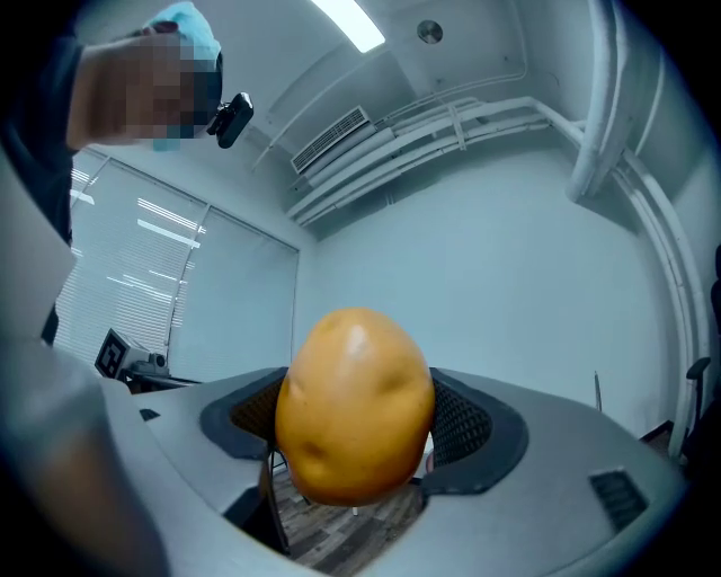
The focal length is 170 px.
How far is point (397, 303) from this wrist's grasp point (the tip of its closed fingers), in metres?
1.380

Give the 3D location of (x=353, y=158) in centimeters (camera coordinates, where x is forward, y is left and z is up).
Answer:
(141.9, 7.4, 123.3)

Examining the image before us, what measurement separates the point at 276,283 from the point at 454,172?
2.185 metres

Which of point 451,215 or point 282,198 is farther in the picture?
point 282,198

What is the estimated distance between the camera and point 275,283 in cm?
166.9

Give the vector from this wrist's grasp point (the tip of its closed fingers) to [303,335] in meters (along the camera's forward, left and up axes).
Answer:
(1.667, 0.620, -0.489)

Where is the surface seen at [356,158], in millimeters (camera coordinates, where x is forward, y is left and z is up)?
(1426, 42, 1238)

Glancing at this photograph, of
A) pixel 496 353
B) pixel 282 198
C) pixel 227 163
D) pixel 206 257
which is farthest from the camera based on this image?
pixel 282 198

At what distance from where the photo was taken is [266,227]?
5.555 ft

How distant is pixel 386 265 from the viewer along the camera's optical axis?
160.6cm

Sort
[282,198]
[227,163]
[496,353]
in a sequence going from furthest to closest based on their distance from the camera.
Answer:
1. [282,198]
2. [227,163]
3. [496,353]

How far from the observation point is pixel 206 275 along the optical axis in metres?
1.121

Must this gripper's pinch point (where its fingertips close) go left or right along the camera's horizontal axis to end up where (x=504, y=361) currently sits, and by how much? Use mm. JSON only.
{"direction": "right", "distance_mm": 961}

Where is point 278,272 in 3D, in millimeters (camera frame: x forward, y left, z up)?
(1730, 885, 148)

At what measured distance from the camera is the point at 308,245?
216.7cm

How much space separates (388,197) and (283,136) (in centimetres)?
145.5

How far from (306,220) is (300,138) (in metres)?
1.012

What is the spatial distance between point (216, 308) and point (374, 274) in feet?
4.726

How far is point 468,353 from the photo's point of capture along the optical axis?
103.2 centimetres

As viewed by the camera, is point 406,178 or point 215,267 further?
point 406,178

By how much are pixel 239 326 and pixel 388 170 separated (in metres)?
1.995

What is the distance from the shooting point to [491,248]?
110.9cm

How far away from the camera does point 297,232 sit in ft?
6.766

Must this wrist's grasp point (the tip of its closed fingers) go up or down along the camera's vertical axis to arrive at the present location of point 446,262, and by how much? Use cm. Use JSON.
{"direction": "up", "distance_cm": 24.8}

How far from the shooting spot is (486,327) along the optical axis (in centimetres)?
100.9

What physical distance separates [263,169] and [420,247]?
2.135m

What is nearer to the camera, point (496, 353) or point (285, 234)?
point (496, 353)
